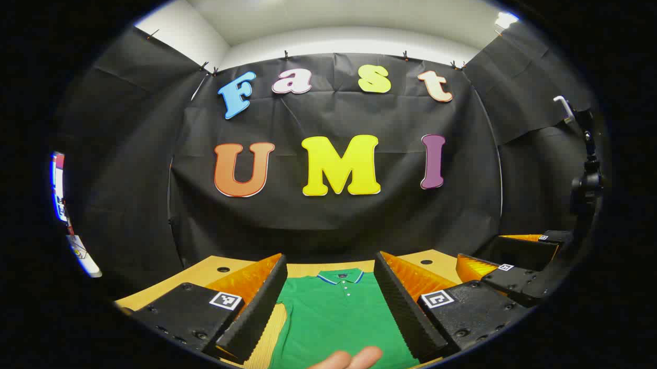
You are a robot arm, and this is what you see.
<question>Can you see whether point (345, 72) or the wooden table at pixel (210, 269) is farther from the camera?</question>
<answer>point (345, 72)</answer>
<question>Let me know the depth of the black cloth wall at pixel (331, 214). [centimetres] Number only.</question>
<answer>65.3</answer>
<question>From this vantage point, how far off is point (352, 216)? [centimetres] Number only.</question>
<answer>65.3</answer>
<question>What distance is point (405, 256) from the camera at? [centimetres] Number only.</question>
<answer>61.6</answer>
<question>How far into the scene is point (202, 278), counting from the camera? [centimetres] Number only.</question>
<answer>37.6</answer>
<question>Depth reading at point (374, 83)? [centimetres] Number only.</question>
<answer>68.7</answer>
